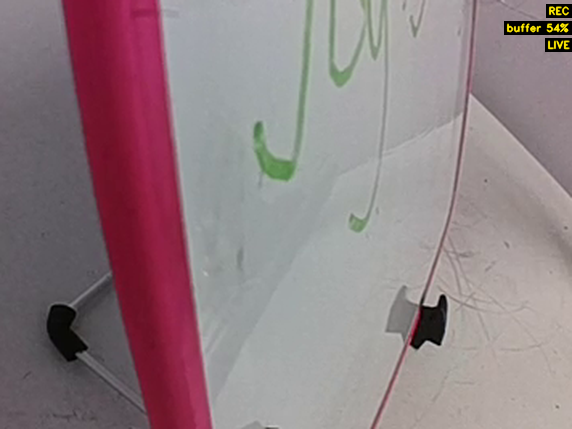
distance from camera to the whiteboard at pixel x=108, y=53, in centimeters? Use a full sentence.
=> Along the camera's viewing axis, the whiteboard at pixel x=108, y=53 is 4.2 cm out.
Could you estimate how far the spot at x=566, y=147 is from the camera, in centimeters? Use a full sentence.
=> The spot at x=566, y=147 is at a depth of 65.0 cm.
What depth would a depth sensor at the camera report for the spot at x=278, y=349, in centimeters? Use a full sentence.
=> The camera depth at the spot at x=278, y=349 is 10.2 cm.
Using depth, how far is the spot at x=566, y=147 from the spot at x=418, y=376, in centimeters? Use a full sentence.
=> The straight-line distance between the spot at x=566, y=147 and the spot at x=418, y=376 is 47.1 cm.
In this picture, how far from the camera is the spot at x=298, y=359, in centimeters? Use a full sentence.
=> From the viewpoint of this photo, the spot at x=298, y=359 is 11.9 cm away.
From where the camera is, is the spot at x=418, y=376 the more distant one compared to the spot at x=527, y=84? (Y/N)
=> N.
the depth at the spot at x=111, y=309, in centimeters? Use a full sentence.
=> In this image, the depth of the spot at x=111, y=309 is roughly 24.4 cm.
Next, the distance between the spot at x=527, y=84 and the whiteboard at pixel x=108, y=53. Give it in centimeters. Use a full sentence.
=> Between the spot at x=527, y=84 and the whiteboard at pixel x=108, y=53, the distance is 69.9 cm.
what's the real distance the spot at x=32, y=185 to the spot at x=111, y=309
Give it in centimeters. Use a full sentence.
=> In the real scene, the spot at x=32, y=185 and the spot at x=111, y=309 are separated by 7.8 cm, point to point.
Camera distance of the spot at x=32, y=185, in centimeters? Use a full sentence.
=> Looking through the camera, the spot at x=32, y=185 is about 25.8 cm away.
